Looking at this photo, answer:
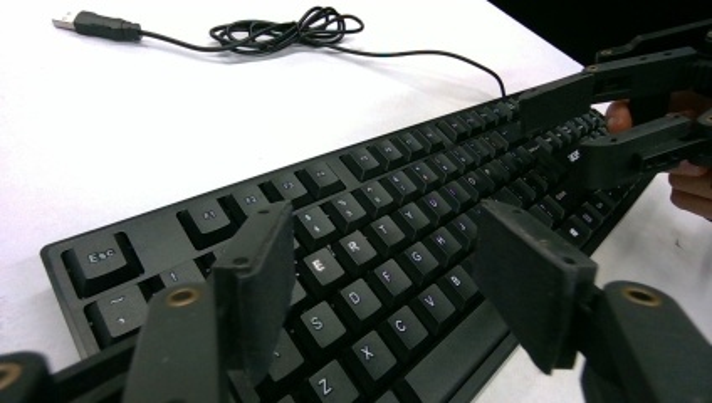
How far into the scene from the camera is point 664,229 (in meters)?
0.29

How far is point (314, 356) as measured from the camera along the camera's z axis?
0.419 feet

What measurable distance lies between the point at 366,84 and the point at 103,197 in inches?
7.88

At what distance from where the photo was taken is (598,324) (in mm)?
65

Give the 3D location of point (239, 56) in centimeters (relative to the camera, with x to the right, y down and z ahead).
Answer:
(-8.4, -10.5, 26.2)

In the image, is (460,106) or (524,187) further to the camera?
(460,106)

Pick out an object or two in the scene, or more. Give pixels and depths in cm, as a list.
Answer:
- letter keys [353, 247]: 15.8 cm

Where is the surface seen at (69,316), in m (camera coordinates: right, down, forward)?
(-0.089, 0.036, 0.112)

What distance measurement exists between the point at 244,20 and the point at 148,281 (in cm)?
21.5

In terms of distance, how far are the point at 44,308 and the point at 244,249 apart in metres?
0.10

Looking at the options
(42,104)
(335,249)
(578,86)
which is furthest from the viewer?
(578,86)

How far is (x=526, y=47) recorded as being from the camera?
46.8 centimetres

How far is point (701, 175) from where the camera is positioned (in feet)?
0.67

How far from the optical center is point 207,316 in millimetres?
61

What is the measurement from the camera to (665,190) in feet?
1.10

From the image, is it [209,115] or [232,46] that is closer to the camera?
[209,115]

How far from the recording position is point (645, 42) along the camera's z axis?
0.677 ft

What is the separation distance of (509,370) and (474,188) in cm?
9.6
